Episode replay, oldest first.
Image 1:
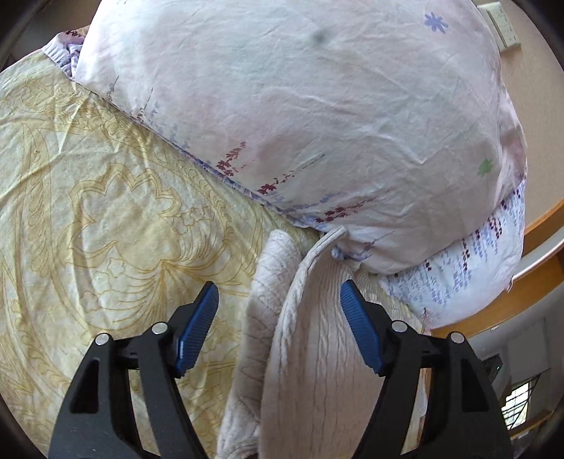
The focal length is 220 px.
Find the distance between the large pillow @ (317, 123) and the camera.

11.5 centimetres

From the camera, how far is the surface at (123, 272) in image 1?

9.5 centimetres

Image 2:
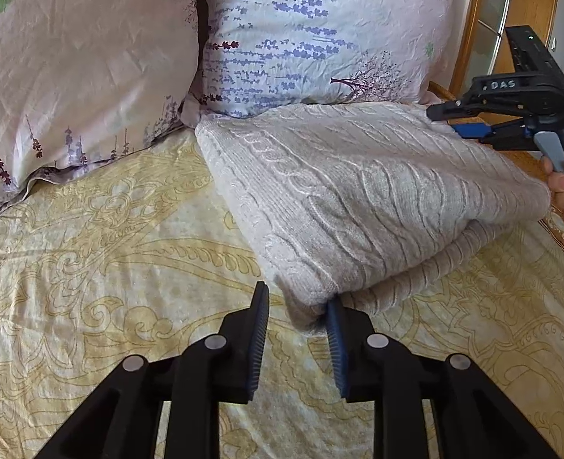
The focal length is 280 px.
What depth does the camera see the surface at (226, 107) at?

30.3 centimetres

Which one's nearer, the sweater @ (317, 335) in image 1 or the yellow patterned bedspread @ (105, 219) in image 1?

The yellow patterned bedspread

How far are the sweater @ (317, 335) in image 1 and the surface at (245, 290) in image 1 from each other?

7.1 centimetres

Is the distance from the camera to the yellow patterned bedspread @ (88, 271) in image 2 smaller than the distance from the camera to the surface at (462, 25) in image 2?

Yes

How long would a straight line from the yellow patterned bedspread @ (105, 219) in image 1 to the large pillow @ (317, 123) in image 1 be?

13.9 centimetres

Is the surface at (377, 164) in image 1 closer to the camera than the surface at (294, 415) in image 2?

No

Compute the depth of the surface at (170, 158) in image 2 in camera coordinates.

24.7 centimetres

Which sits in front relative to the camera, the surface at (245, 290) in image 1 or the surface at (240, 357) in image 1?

The surface at (240, 357) in image 1

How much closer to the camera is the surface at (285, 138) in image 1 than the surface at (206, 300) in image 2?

2.1 centimetres

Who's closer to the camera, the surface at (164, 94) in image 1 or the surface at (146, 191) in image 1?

The surface at (164, 94) in image 1

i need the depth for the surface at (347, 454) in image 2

8.9 centimetres

